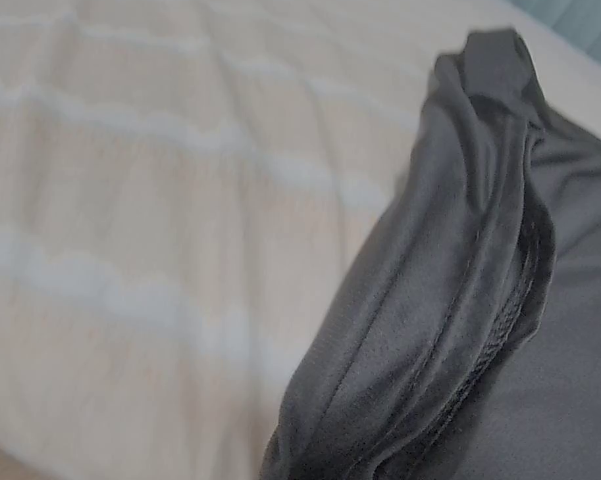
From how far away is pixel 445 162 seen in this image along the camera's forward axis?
0.503 ft

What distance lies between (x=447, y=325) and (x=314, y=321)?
47 millimetres

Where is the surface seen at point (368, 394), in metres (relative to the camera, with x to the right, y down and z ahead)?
(0.022, 0.047, 0.098)

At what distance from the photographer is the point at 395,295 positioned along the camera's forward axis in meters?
0.112

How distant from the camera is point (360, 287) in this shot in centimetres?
10.9

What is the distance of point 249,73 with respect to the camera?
0.584 feet

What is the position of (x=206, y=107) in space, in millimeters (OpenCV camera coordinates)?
(-41, -62, 151)

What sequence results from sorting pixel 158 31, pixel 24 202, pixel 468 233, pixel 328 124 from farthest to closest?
pixel 158 31
pixel 328 124
pixel 468 233
pixel 24 202

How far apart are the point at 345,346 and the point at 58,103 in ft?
0.518

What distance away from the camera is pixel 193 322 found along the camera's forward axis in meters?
0.095

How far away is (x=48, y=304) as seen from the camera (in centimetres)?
8.6

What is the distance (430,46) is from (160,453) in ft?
1.161

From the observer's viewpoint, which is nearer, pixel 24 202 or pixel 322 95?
pixel 24 202

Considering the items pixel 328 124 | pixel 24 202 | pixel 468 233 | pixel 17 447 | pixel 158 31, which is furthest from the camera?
pixel 158 31

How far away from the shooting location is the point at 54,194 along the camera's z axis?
0.342ft

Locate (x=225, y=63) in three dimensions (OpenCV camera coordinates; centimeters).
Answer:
(-3.8, -9.8, 18.0)

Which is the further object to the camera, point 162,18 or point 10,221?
point 162,18

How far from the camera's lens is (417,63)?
0.826 ft

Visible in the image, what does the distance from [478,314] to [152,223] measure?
118mm

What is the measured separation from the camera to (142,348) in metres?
0.088

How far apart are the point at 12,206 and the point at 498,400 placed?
195 millimetres

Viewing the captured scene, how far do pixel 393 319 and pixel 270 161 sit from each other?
3.06 inches
